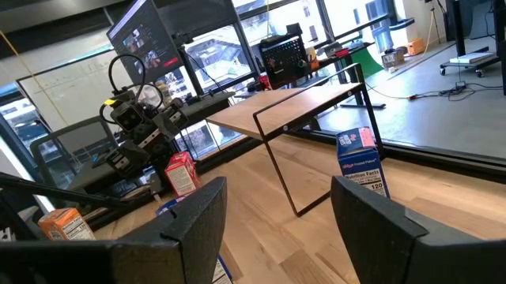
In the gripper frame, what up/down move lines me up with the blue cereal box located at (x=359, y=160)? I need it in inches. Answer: It's 2.3 inches down.
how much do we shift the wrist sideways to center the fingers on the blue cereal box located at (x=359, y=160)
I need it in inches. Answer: From here, 3.8 inches right.
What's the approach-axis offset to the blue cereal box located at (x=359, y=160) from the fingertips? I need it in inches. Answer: 6.0 inches from the fingertips.
